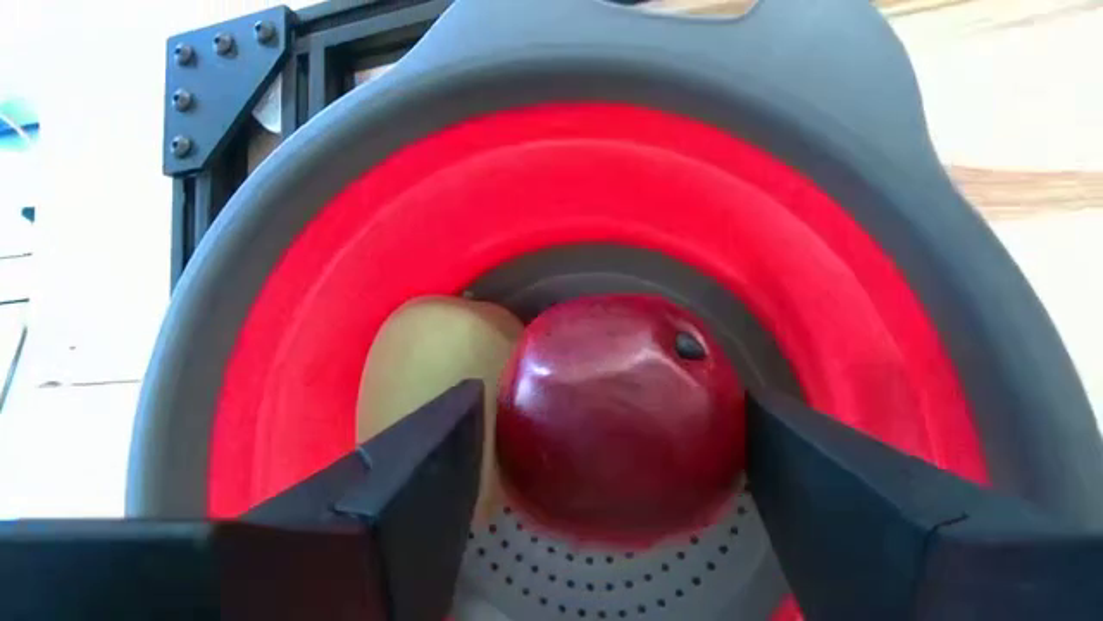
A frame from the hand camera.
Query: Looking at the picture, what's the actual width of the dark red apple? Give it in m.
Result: 0.043 m
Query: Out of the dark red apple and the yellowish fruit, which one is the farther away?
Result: the yellowish fruit
